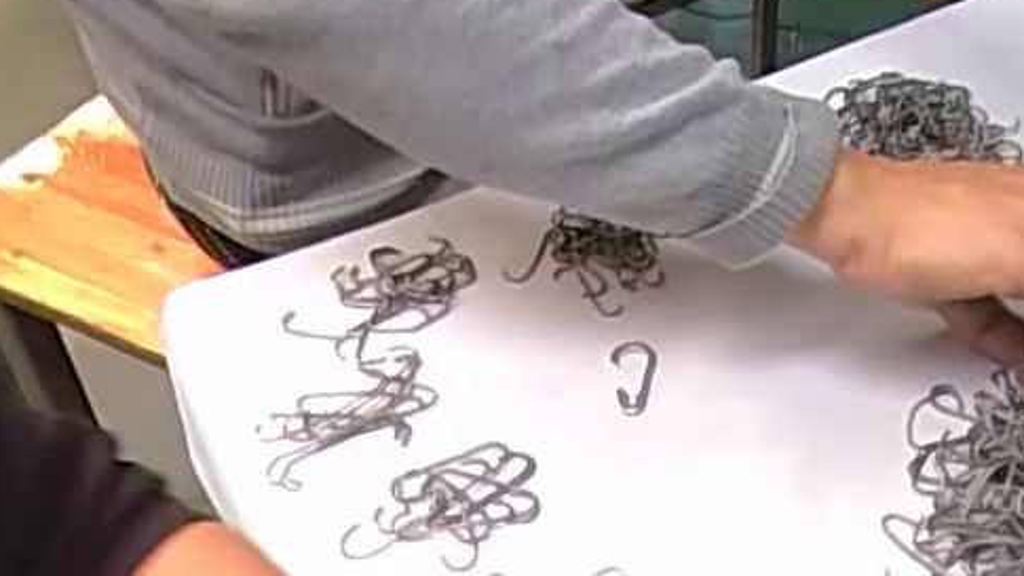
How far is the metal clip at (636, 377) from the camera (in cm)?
48.2
